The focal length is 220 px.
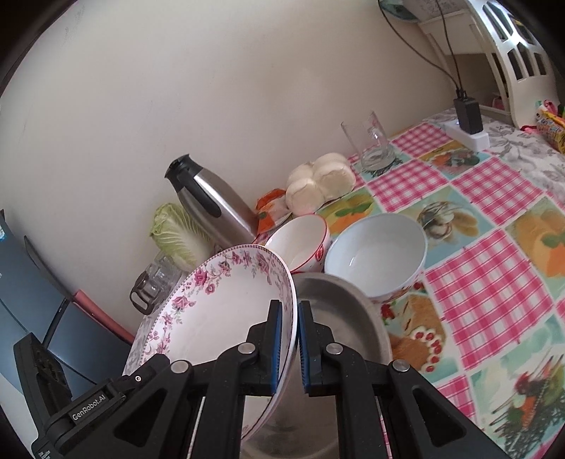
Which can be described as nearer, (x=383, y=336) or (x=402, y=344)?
(x=383, y=336)

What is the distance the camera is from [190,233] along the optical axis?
0.550 metres

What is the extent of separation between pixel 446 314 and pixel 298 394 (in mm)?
167

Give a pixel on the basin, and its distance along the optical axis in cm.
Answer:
(339, 311), 20.6 cm

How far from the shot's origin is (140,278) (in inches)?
25.05

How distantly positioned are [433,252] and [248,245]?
0.214 meters

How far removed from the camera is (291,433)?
0.486ft

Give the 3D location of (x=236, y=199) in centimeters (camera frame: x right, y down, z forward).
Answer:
(-12.1, -12.0, 50.8)

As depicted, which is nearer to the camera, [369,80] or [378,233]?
[378,233]

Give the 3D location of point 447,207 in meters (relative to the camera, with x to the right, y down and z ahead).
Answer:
(0.227, -0.058, 0.239)

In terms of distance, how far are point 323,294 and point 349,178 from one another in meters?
0.265

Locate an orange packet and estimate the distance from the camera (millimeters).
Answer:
(272,208), 485 millimeters

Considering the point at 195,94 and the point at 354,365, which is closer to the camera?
the point at 354,365

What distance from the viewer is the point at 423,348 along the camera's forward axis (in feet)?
0.525

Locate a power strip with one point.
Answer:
[478, 141]

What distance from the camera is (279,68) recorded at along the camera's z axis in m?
0.419

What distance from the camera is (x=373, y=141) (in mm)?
360

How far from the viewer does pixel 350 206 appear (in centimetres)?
37.8

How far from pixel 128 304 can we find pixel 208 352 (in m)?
1.286

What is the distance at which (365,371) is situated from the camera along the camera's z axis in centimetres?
6.2

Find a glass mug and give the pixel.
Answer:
(374, 145)

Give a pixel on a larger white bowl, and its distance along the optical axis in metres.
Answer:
(378, 254), 0.240 metres
